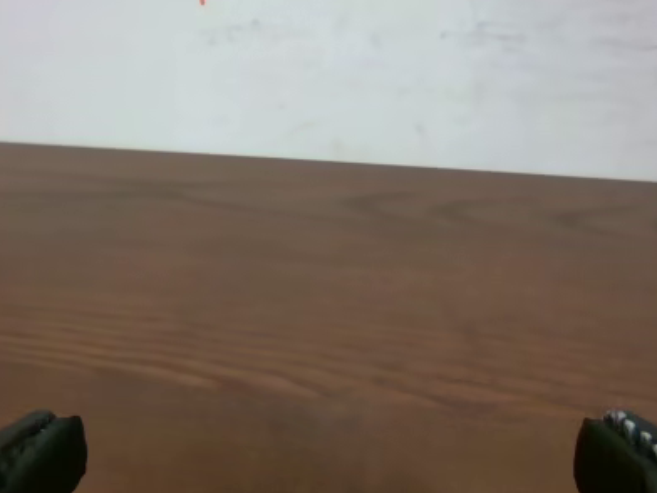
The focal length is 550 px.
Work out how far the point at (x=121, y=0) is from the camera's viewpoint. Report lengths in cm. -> 55.8 cm
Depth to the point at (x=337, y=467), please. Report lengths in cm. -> 28.2 cm
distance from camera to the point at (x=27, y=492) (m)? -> 0.082 m
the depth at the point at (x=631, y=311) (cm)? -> 39.4 cm
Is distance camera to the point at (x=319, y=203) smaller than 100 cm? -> yes
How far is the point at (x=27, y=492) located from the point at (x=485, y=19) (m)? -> 0.551 m
